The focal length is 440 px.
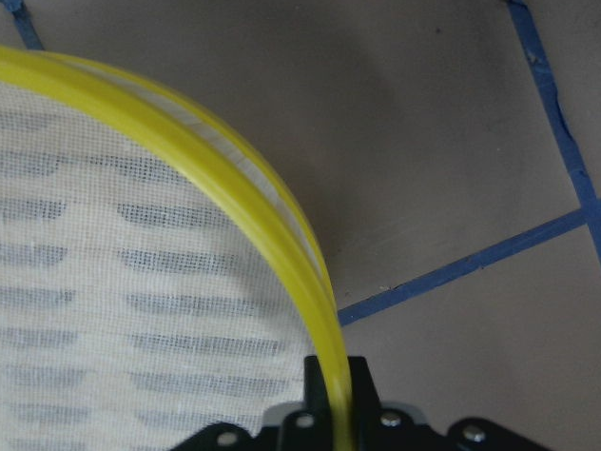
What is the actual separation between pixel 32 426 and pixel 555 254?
0.27m

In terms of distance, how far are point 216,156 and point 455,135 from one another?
17.2 cm

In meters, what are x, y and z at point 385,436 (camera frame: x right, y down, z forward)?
(0.021, 0.051, 0.107)

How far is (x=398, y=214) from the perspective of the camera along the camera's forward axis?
0.814ft

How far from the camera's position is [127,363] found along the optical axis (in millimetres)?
158

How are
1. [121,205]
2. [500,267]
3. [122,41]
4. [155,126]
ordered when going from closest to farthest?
[155,126] → [121,205] → [122,41] → [500,267]

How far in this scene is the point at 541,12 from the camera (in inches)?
9.00

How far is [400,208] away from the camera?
0.812 ft

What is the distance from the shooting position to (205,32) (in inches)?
9.10

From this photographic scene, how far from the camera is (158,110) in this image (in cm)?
10.7

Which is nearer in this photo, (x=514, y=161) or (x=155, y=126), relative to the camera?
(x=155, y=126)

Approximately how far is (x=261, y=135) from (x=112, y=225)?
11.6 cm

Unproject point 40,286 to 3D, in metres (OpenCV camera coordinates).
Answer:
(-0.088, 0.021, 0.149)

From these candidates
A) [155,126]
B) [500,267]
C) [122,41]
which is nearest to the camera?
[155,126]

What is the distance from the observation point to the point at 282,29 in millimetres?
231

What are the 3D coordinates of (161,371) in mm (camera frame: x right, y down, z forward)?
(-50, 52, 158)

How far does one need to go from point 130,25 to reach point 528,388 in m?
0.31

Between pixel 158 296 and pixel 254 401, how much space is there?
5.1 centimetres

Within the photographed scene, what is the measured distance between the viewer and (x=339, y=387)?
12.3cm

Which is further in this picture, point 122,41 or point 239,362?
point 122,41

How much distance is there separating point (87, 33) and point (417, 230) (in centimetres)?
20.7

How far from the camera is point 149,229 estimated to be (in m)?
0.14

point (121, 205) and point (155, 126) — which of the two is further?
point (121, 205)
